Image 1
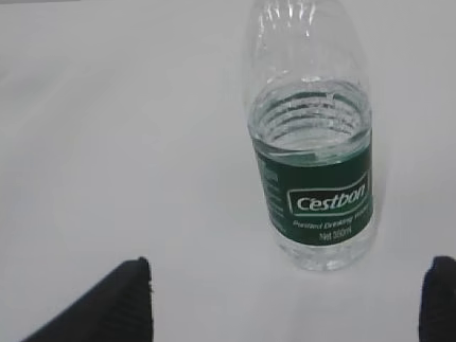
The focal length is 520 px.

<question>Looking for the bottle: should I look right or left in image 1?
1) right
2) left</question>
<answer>1</answer>
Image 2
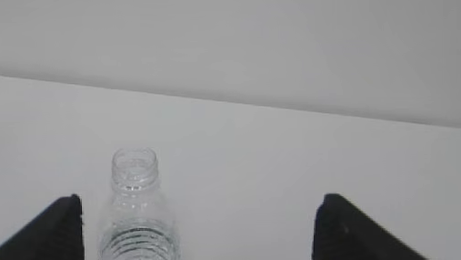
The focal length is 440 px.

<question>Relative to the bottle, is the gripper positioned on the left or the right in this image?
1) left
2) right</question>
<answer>2</answer>
